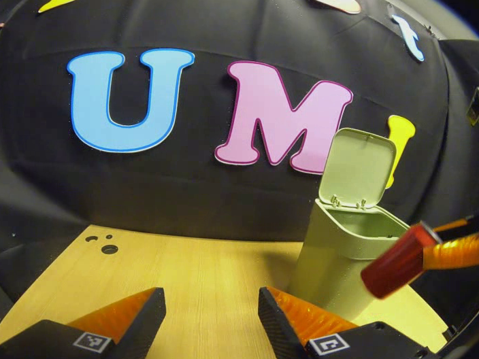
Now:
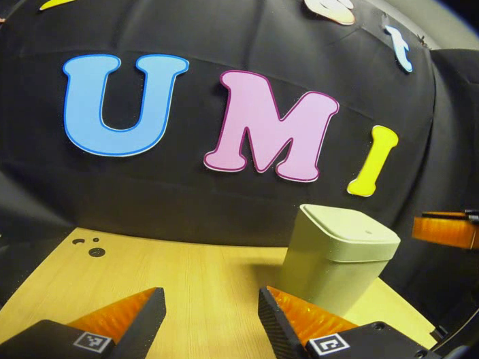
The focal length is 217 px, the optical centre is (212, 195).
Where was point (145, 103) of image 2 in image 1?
[152, 98]
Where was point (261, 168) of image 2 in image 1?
[275, 160]
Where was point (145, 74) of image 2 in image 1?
[151, 69]
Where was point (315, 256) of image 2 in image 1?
[330, 252]
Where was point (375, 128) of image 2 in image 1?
[391, 118]
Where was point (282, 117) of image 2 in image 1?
[294, 108]
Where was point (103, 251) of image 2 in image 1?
[116, 248]
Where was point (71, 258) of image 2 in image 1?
[84, 255]
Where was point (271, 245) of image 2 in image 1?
[287, 240]
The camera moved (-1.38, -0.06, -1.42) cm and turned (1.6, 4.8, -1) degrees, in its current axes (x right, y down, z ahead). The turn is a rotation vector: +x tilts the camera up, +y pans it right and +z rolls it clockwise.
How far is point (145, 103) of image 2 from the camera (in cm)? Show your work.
Same point in image 1: (152, 98)
Lens distortion: too large to triangulate
Estimated depth ≈ 45.9 cm
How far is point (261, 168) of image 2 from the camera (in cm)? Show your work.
Same point in image 1: (275, 160)
Lens distortion: too large to triangulate
Estimated depth ≈ 57.1 cm
